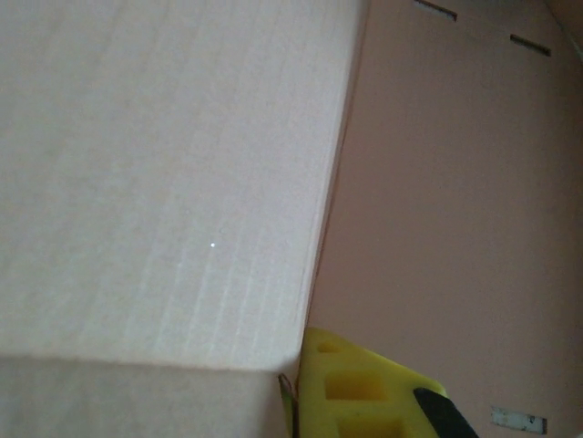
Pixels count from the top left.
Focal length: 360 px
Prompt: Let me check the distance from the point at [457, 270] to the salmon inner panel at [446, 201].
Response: 23 millimetres

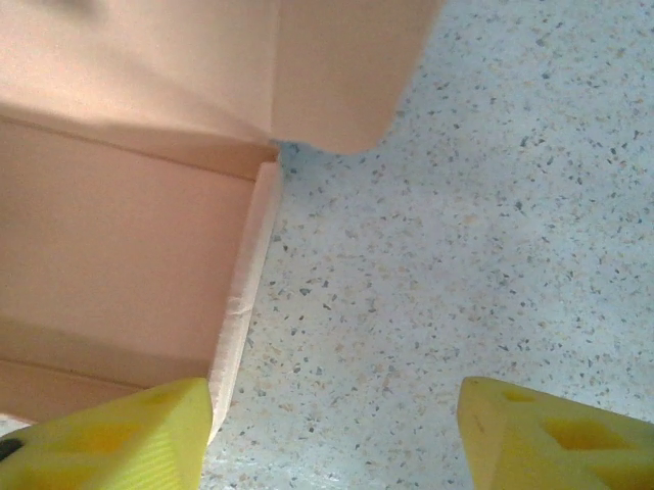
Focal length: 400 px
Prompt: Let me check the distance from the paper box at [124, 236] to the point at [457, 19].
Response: 188 millimetres

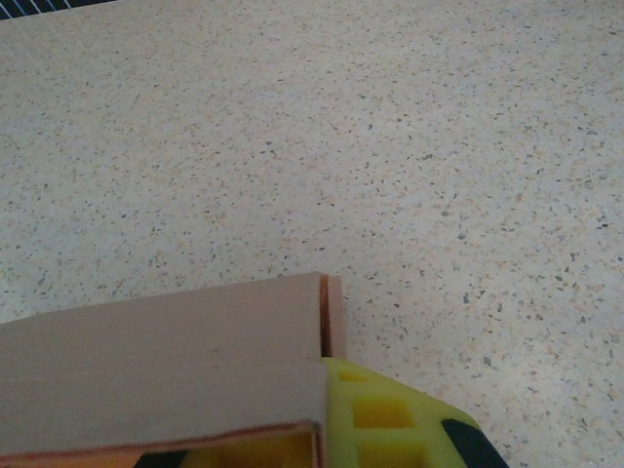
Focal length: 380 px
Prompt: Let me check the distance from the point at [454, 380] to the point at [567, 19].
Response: 296 millimetres

